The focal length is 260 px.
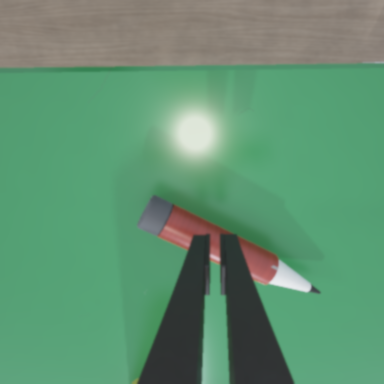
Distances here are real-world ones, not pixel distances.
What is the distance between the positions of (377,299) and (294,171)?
11.3 cm

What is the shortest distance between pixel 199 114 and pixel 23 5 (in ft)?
2.99

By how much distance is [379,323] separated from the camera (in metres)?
0.17

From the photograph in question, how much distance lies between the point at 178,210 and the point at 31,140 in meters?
0.07

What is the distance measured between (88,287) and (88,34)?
82.1 cm

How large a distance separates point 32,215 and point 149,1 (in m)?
0.79

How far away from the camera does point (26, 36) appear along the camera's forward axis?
0.78m

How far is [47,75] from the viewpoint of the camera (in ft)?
0.37

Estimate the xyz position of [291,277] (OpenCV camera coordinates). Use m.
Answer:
(0.055, 0.047, 0.136)

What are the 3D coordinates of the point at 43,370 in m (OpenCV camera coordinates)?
(-0.107, 0.130, 0.199)

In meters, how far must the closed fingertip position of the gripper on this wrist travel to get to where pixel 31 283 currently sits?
0.12

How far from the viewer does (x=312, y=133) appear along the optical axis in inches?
4.54

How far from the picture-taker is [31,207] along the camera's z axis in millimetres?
139

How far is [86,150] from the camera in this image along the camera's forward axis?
0.409 feet

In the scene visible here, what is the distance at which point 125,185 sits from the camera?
5.18 inches

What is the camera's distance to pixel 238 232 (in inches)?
5.54

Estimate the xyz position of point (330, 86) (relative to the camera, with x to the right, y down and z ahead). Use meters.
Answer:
(0.060, -0.046, 0.106)

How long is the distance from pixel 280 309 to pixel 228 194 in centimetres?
9.2

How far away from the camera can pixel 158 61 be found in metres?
0.78
